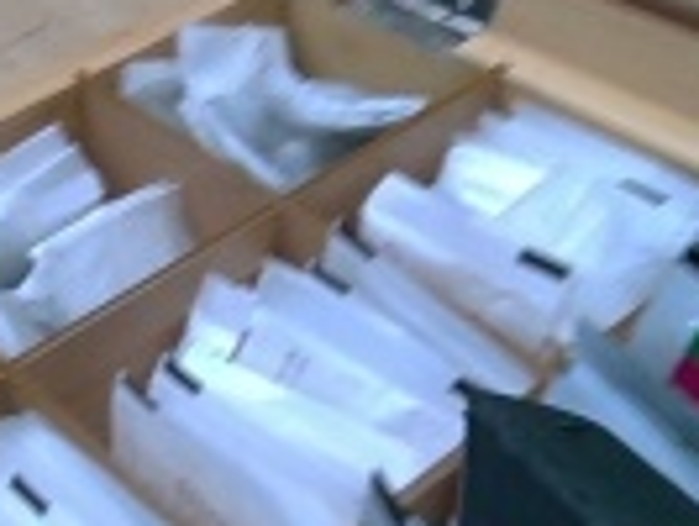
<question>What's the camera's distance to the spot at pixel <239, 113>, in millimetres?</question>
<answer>About 278 mm</answer>
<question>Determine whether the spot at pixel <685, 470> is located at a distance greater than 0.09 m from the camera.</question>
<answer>Yes</answer>
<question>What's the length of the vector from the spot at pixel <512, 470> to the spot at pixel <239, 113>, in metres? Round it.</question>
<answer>About 0.19 m</answer>
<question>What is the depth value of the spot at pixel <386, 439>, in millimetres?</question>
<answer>About 202 mm</answer>
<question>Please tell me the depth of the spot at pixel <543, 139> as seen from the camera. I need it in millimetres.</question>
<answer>About 271 mm</answer>
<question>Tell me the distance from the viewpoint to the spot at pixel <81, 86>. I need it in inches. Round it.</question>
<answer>About 11 in</answer>
